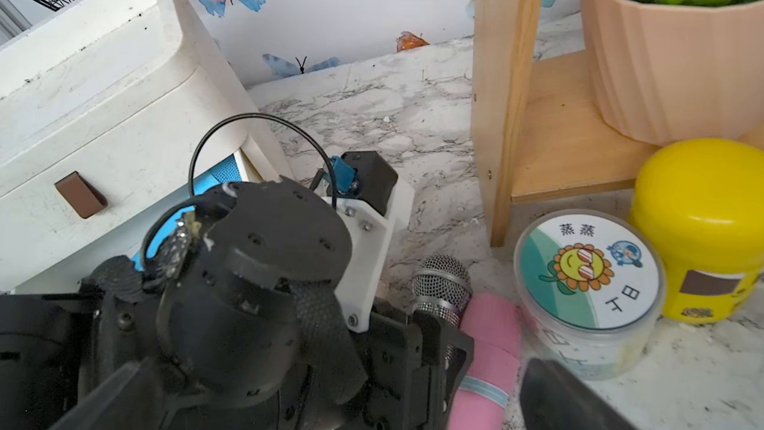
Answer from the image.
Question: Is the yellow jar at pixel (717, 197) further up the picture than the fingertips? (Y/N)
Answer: Y

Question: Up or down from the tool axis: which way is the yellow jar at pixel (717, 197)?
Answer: down

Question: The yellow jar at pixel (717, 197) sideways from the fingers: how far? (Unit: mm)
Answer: right 220

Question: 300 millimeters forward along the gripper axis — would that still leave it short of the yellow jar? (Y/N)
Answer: N

